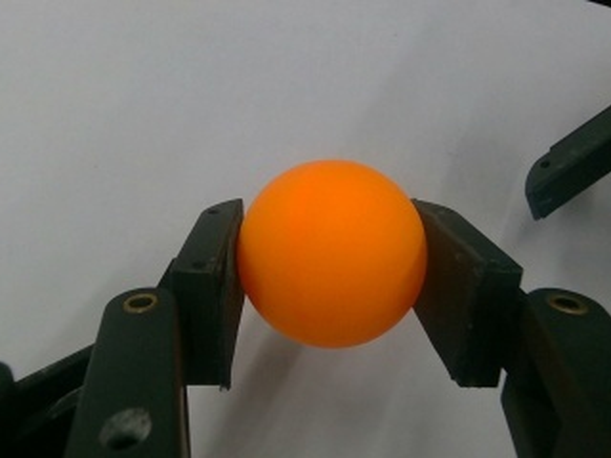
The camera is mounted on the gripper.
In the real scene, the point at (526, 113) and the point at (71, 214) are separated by 0.21 m, point to point.
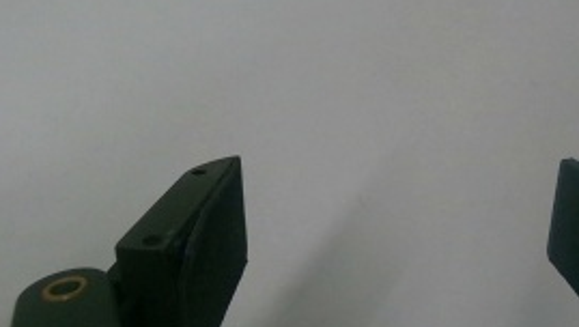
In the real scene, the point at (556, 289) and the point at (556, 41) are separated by 0.12 m, point to point.
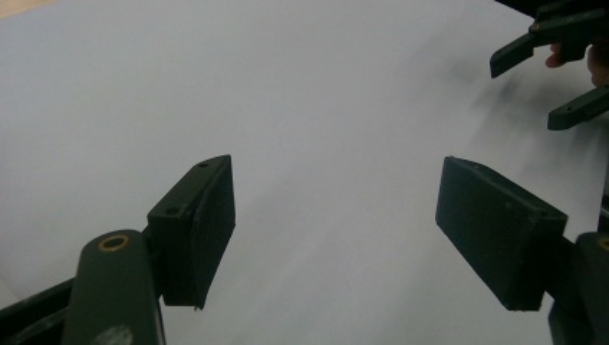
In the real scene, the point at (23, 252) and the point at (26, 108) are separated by 0.11 m, point to point.
